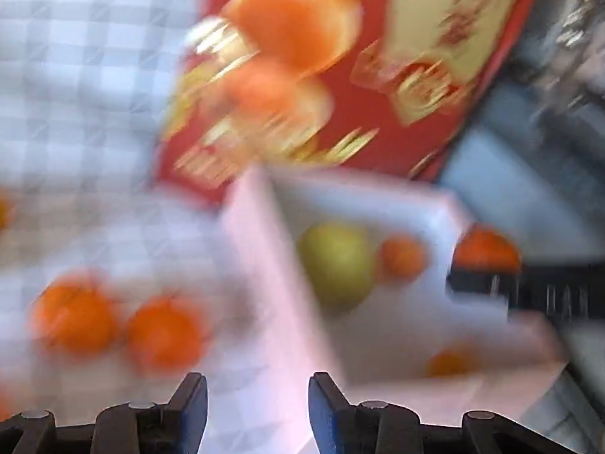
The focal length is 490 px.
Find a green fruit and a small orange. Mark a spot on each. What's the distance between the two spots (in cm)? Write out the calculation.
Green fruit: pixel (335, 252), depth ≈ 31.6 cm
Small orange: pixel (165, 331), depth ≈ 25.2 cm
Difference in the image plane ≈ 10.9 cm
Depth difference = 31.6 - 25.2 = 6.4 cm
Total distance = √(difference in the image plane² + depth difference²) = √(10.9² + 6.4²) = 12.6 cm
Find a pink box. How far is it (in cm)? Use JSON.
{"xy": [378, 349], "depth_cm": 33.4}
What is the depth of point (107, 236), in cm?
33.7
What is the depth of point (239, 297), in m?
0.316
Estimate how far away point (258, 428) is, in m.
0.258
